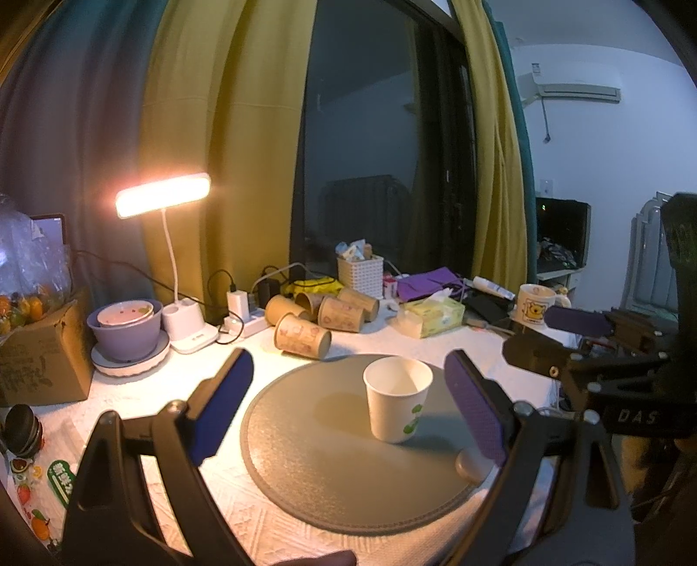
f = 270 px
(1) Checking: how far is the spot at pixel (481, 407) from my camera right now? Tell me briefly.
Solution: I'd estimate 7.9 cm.
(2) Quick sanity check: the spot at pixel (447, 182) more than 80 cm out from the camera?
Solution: yep
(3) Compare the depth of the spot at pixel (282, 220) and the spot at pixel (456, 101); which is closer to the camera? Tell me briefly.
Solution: The spot at pixel (282, 220) is in front.
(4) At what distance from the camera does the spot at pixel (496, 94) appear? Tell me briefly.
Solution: Somewhere near 99.2 cm.
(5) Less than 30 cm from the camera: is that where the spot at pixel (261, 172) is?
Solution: nope
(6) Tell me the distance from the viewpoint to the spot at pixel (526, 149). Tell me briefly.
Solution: It's 104.6 cm away.
